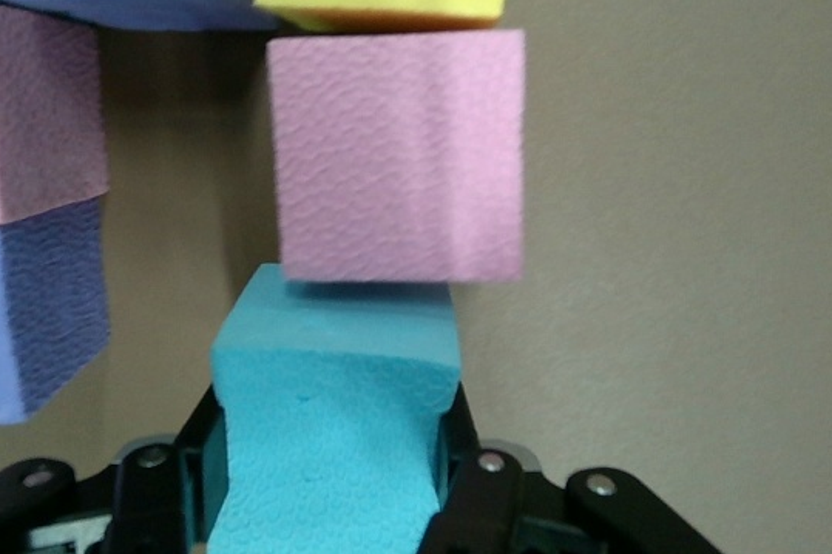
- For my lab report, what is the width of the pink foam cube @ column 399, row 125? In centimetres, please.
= 5.8
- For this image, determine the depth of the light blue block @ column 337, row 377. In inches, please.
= 5.2
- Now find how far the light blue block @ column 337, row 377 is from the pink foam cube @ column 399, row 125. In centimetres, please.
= 5.9
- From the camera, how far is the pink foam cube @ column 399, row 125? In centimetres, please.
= 14.0
